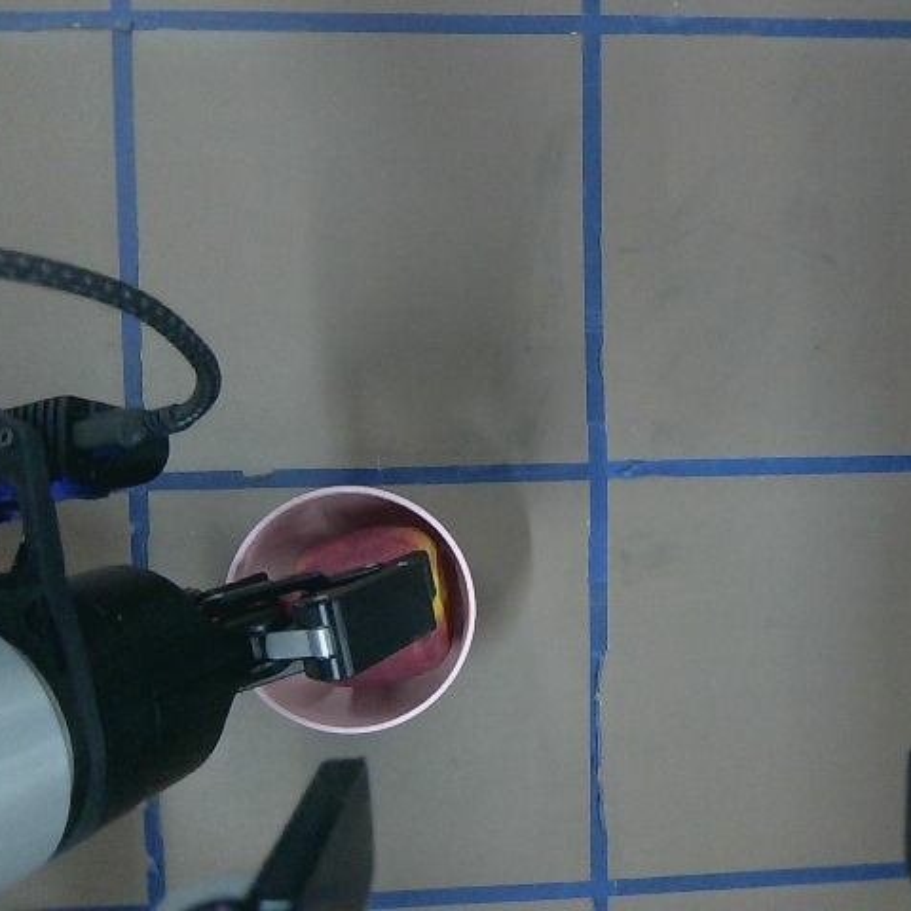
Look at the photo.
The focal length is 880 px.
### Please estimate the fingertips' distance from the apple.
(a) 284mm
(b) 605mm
a

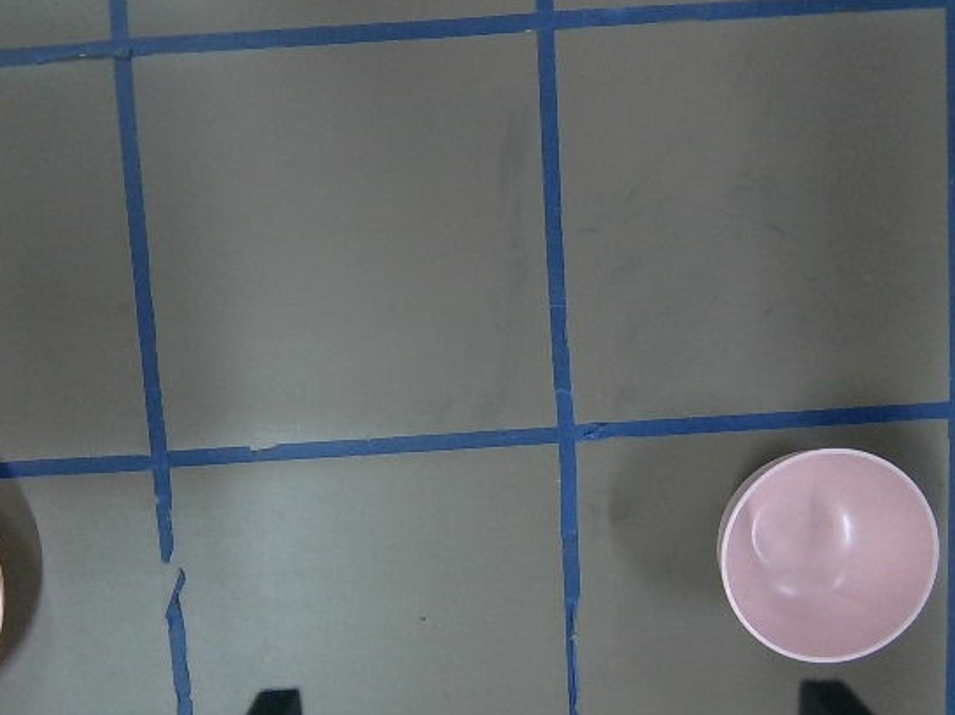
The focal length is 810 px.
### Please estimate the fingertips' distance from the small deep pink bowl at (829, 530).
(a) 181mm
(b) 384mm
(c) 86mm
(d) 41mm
b

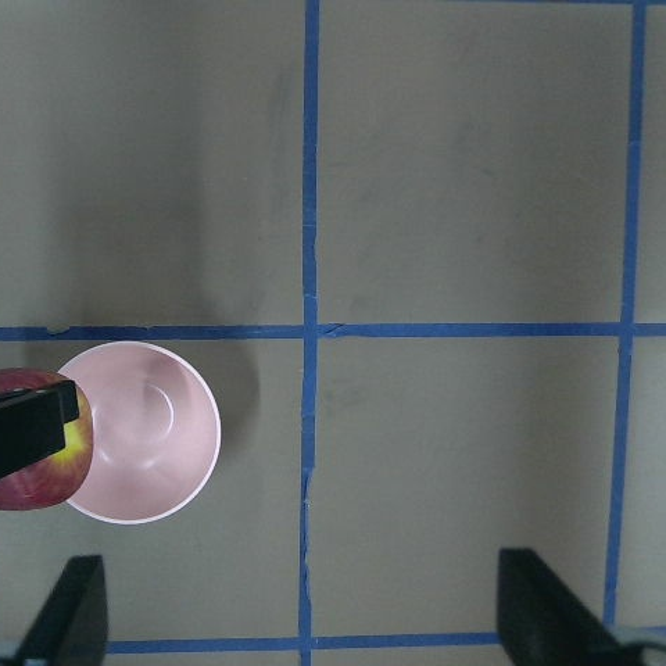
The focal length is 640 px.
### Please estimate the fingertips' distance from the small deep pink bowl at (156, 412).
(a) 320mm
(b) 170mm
a

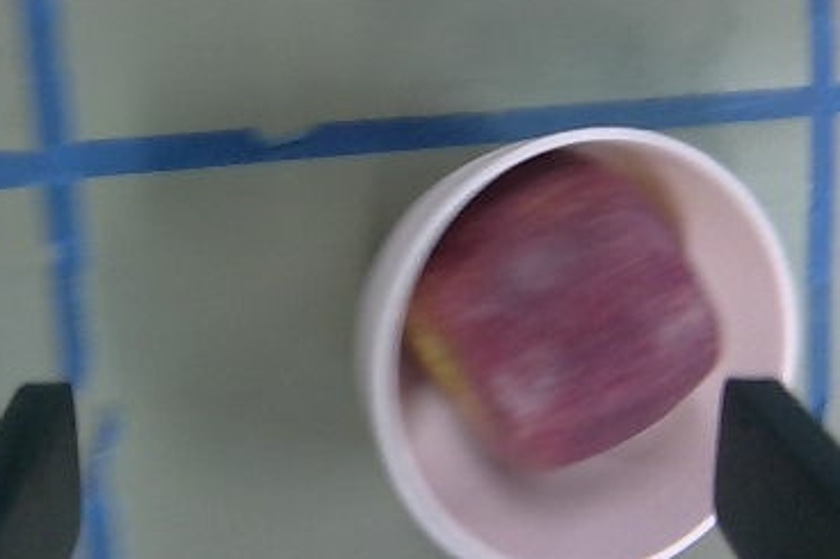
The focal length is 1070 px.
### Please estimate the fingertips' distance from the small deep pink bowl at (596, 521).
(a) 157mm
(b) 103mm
a

